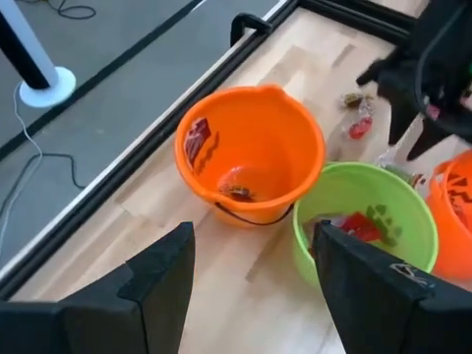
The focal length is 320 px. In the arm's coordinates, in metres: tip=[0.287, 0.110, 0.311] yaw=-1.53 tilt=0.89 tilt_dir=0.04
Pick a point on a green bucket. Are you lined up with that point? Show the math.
Green bucket: pixel (355, 187)
Spot straight below the gripper: (235, 332)
Gap right in the image ≈ 0.151 m
Gap up in the image ≈ 0.157 m
Image right, in the arm's axes = (cos(yaw), sin(yaw)) = (cos(-1.53), sin(-1.53)) = (0.041, -0.999)
Image up, in the arm's axes = (-sin(yaw), cos(yaw)) = (0.999, 0.041)
Move = gap right · image right + gap up · image up = 0.151 · (0.041, -0.999) + 0.157 · (0.999, 0.041) = (0.163, -0.144) m
Goal = tip + move = (0.287, 0.110) + (0.163, -0.144) = (0.450, -0.034) m
Length of the move = √(0.163² + (-0.144)²) = 0.217 m
Lined up (within 0.02 m)? 0.217 ≥ 0.02, so no
